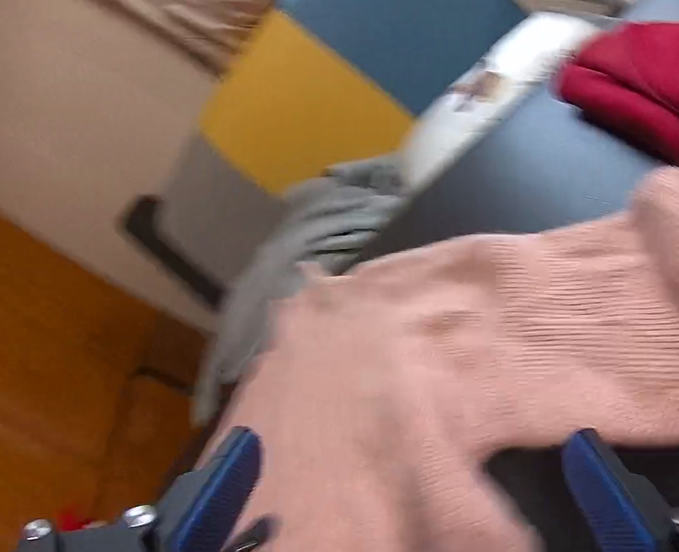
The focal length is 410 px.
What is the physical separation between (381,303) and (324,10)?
76.0cm

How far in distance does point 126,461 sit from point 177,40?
1285 millimetres

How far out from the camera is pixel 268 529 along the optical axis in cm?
33.0

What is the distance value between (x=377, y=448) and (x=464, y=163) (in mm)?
300

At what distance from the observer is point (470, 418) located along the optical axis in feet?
0.733

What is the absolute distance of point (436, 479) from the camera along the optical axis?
212mm

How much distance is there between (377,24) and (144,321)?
1406mm

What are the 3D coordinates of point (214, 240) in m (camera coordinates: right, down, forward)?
(-0.368, -0.106, 1.163)

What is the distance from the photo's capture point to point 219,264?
1.201 m

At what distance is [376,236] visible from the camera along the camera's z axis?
0.502 m

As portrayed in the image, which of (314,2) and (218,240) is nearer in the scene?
(314,2)

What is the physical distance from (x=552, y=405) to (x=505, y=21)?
0.852 m

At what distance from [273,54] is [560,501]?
995mm

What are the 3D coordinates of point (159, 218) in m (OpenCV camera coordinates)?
(-0.574, -0.189, 1.204)

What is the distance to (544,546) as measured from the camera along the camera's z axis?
14.6 centimetres

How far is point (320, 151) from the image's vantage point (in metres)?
0.952

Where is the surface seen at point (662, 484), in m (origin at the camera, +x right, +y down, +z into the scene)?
(0.133, 0.087, 0.115)

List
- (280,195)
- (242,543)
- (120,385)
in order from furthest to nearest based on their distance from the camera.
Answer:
(120,385) > (280,195) > (242,543)

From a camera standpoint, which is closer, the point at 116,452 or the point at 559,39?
the point at 559,39

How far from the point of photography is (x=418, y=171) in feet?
2.343

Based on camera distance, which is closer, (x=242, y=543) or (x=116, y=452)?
(x=242, y=543)

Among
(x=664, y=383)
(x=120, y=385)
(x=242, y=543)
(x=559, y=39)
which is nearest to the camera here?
(x=664, y=383)

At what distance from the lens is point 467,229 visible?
345mm
